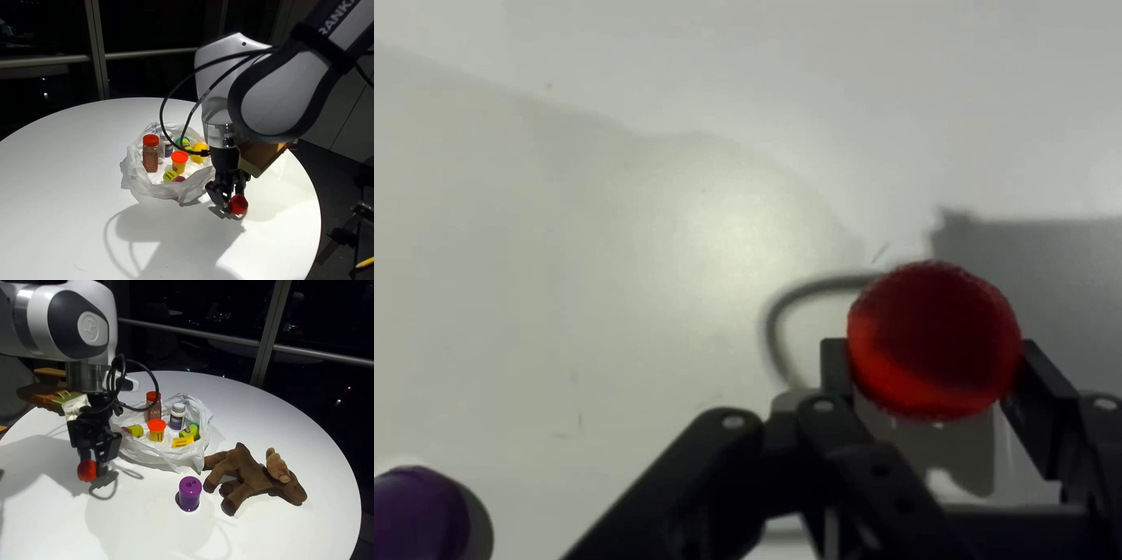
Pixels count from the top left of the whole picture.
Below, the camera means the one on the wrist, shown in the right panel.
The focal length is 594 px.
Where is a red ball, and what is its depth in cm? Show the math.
Pixel: (934, 335)
Endpoints: (850, 357), (1018, 325)
Size in pixels = √((1018 − 850)² + (357 − 325)²) = 171 px
True size ≈ 4.3 cm
Distance from the camera = focal length × true size ÷ size in pixels = 594 × 4.3 ÷ 171 = 14.9 cm
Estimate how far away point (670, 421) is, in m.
0.22
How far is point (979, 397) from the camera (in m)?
0.14
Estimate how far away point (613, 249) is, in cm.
21.9
